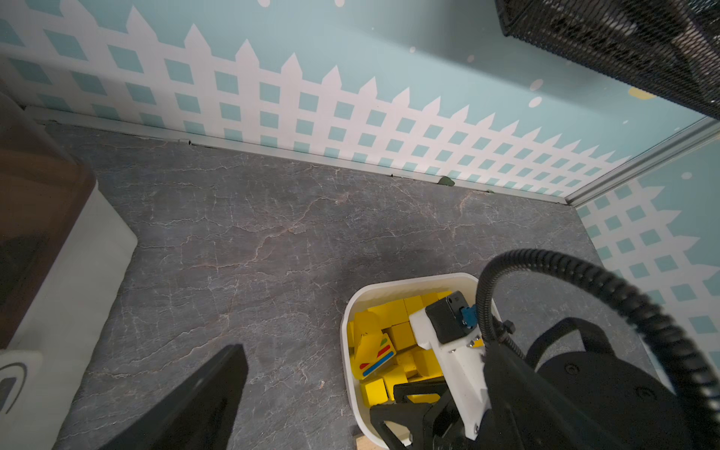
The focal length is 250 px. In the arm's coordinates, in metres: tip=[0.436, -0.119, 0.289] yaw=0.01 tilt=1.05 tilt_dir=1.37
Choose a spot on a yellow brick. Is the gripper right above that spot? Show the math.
Yellow brick: pixel (401, 335)
Going straight down, the gripper lands at: (290, 375)
Gap right in the picture ≈ 0.142 m
Gap up in the picture ≈ 0.046 m
Picture right, in the arm's axes = (cos(yaw), sin(yaw)) = (cos(0.01), sin(0.01)) = (1.000, 0.010)
Picture up, in the arm's axes = (-sin(yaw), cos(yaw)) = (-0.010, 1.000)
Move = gap right × picture right + gap up × picture up = 0.142 × (1.000, 0.010) + 0.046 × (-0.010, 1.000) = (0.142, 0.047) m
Target = tip + move = (0.436, -0.119) + (0.142, 0.047) = (0.578, -0.072) m
Distance to move = √(0.142² + 0.047²) = 0.150 m
Lined up (within 0.02 m)? 0.150 ≥ 0.02, so no
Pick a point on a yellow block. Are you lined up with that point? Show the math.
Yellow block: pixel (371, 388)
Going straight down, the gripper lands at: (290, 375)
Gap right in the picture ≈ 0.097 m
Gap up in the picture ≈ -0.013 m
Picture right, in the arm's axes = (cos(yaw), sin(yaw)) = (cos(0.01), sin(0.01)) = (1.000, 0.010)
Picture up, in the arm's axes = (-sin(yaw), cos(yaw)) = (-0.010, 1.000)
Move = gap right × picture right + gap up × picture up = 0.097 × (1.000, 0.010) + (-0.013) × (-0.010, 1.000) = (0.097, -0.012) m
Target = tip + move = (0.436, -0.119) + (0.097, -0.012) = (0.533, -0.131) m
Distance to move = √(0.097² + (-0.012)²) = 0.098 m
Lined up (within 0.02 m)? 0.098 ≥ 0.02, so no
